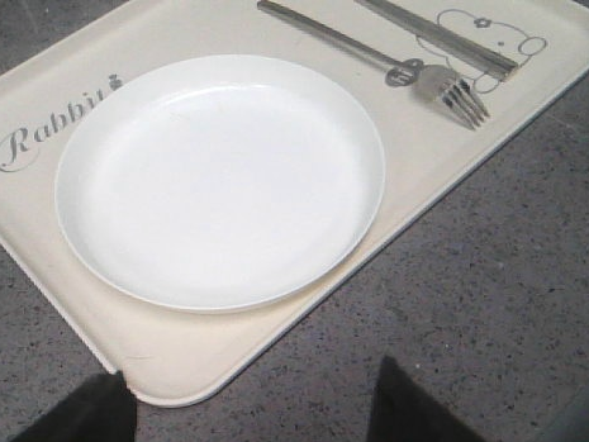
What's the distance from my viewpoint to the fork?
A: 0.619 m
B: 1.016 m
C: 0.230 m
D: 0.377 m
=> D
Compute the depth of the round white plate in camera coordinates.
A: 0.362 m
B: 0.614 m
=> A
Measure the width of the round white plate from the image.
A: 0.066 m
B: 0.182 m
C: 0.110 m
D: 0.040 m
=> B
